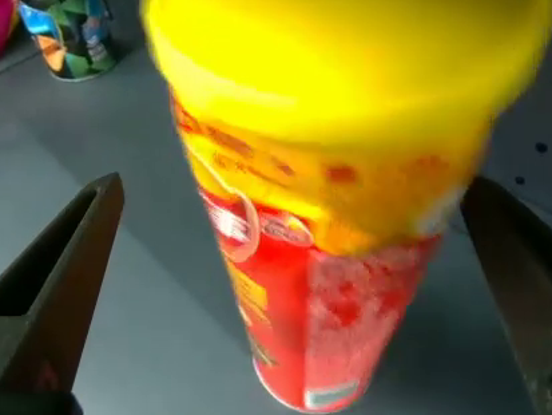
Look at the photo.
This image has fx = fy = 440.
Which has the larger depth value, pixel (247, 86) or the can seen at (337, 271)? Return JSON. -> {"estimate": "can seen at (337, 271)"}
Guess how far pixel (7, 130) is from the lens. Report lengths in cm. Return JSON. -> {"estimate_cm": 37.6}
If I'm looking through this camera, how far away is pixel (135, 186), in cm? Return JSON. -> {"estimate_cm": 33.4}
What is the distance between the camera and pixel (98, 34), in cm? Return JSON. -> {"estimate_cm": 39.1}
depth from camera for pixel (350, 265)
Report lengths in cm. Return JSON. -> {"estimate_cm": 10.2}
